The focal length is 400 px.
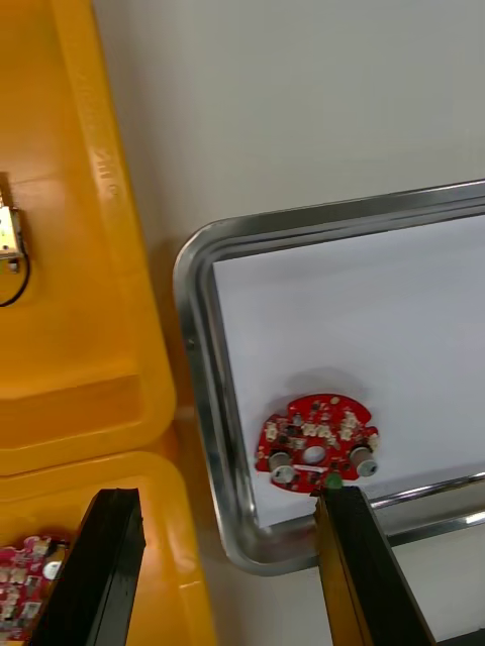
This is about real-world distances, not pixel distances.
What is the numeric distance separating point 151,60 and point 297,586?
16.19 inches

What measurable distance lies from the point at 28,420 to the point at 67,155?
6.38 inches

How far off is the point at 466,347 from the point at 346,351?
0.10m

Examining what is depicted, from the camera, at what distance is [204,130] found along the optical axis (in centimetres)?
25.2

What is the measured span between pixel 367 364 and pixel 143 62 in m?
0.25

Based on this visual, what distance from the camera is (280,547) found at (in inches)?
11.73

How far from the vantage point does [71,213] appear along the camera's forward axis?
0.25 meters

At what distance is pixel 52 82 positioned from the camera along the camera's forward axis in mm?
233

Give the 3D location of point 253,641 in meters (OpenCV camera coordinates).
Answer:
(0.017, 0.282, 0.336)

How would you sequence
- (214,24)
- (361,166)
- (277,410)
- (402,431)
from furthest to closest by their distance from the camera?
1. (402,431)
2. (277,410)
3. (361,166)
4. (214,24)

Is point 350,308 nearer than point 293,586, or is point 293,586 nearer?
point 350,308

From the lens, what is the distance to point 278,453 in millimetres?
289

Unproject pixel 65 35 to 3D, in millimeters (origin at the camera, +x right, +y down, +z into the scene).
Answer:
(-74, -122, 173)

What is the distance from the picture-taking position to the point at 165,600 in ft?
1.02

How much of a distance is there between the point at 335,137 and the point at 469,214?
0.382 ft

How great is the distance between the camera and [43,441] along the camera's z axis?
0.682 ft

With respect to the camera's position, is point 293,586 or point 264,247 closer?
point 264,247

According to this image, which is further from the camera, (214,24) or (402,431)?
(402,431)

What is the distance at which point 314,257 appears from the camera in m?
0.28

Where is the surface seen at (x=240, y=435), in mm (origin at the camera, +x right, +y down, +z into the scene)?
(6, 90, 292)

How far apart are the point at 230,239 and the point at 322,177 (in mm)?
84

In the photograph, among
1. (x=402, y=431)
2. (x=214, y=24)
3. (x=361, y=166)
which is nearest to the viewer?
(x=214, y=24)

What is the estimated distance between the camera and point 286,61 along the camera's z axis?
252mm
